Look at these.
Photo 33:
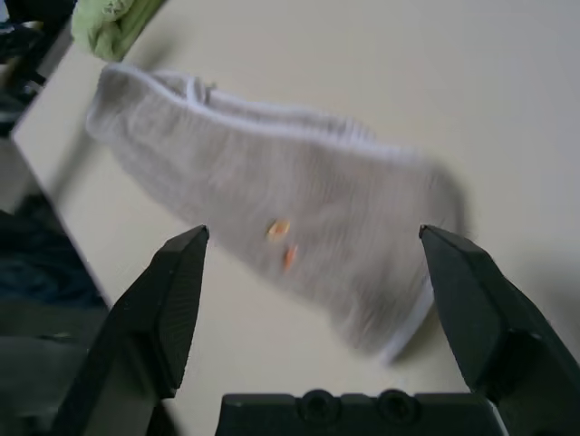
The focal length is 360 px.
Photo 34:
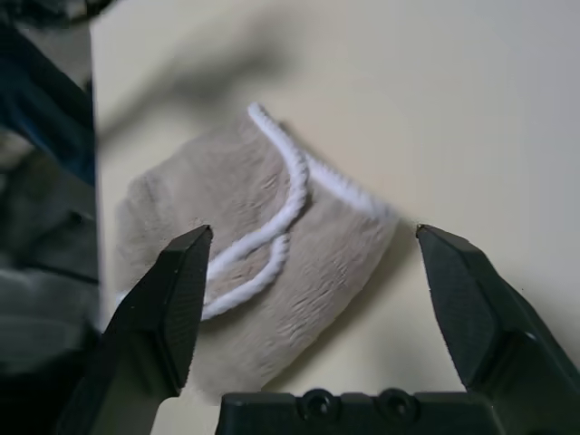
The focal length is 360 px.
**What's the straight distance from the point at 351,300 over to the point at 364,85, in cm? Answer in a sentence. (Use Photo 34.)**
From the point at 351,300 to the point at 364,85 it is 16 cm.

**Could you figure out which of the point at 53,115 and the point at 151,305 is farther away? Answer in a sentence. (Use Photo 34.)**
Between the point at 53,115 and the point at 151,305, the object deeper in the scene is the point at 53,115.

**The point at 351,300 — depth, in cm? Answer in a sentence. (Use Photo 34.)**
In camera coordinates, the point at 351,300 has a depth of 22 cm.

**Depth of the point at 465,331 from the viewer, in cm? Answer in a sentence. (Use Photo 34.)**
From the lens, the point at 465,331 is about 9 cm away.

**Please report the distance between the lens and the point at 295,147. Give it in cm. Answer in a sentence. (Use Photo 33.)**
The point at 295,147 has a depth from the camera of 28 cm.

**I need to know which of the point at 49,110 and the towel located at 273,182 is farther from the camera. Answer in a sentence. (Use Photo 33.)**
Of the pair the point at 49,110 and the towel located at 273,182, the one farther out is the point at 49,110.

